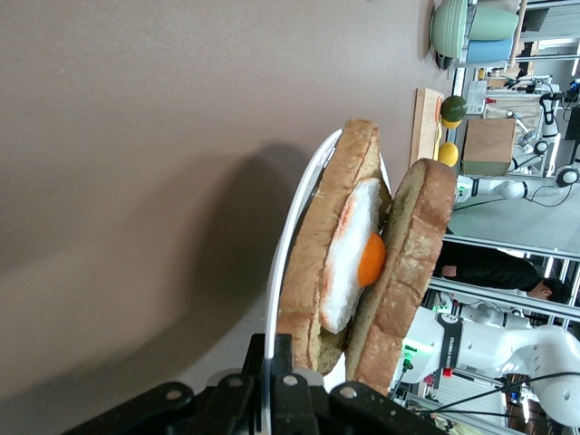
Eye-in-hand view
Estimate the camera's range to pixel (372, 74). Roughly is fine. 0.41 metres
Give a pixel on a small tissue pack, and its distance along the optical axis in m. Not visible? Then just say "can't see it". can't see it
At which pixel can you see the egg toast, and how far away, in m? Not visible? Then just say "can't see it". (330, 271), 0.17 metres
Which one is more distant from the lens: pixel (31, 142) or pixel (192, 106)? Pixel (192, 106)
